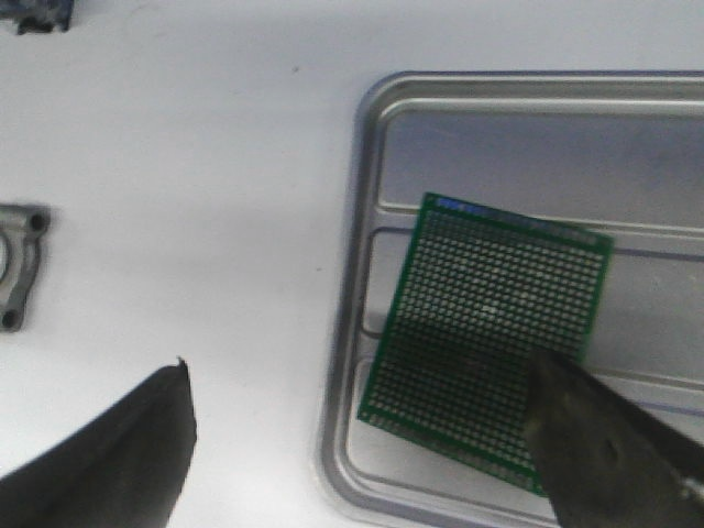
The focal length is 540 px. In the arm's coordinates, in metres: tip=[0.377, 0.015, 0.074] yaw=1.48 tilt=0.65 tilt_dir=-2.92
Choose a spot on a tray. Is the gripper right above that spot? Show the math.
Tray: at (364, 197)
Where the gripper would land: (405, 396)
Error right in the image ≈ -0.011 m
Error up in the image ≈ 0.069 m
Image right, in the arm's axes = (cos(yaw), sin(yaw)) = (cos(1.48), sin(1.48)) = (0.091, 0.996)
Image up, in the arm's axes = (-sin(yaw), cos(yaw)) = (-0.996, 0.091)
Move = error right × image right + error up × image up = -0.011 × (0.091, 0.996) + 0.069 × (-0.996, 0.091) = (-0.070, -0.005) m
New position = tip + move = (0.377, 0.015) + (-0.070, -0.005) = (0.307, 0.010) m
Distance to move = √((-0.070)² + (-0.005)²) = 0.070 m
Lined up (within 0.02 m)? 0.070 ≥ 0.02, so no
